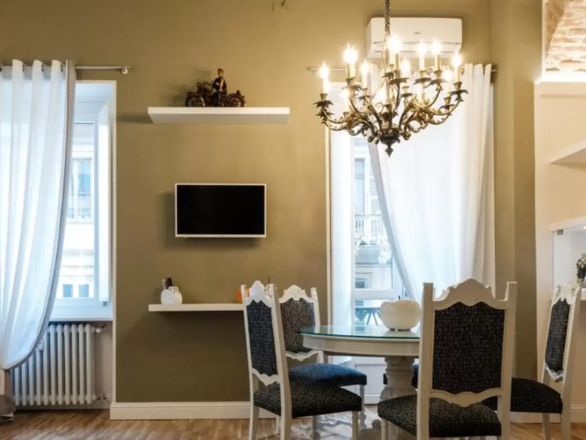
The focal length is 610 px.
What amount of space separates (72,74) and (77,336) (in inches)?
81.4

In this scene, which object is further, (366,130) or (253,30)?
(253,30)

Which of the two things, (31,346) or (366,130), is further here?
(31,346)

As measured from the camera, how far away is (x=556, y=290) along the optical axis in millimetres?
3330

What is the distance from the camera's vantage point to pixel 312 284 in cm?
487

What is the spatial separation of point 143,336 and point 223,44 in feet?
7.90

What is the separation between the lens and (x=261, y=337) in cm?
318

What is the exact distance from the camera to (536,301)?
14.9ft

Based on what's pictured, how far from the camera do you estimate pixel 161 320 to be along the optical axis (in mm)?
4746

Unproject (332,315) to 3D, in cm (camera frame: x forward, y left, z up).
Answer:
(491, -31, -78)

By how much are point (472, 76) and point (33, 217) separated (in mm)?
3585

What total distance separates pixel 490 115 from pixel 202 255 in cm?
251

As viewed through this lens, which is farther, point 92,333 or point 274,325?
point 92,333

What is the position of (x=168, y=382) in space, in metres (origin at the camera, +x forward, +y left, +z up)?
(4.69, 0.98, -1.29)

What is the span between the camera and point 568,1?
181 inches

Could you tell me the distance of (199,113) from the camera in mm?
4761

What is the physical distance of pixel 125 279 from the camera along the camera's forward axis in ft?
15.6

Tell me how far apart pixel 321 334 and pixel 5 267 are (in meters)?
2.84

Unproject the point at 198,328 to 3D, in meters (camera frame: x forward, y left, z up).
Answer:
(4.76, 0.76, -0.87)

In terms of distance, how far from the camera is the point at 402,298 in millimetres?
5044

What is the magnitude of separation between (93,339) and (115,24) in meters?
2.53
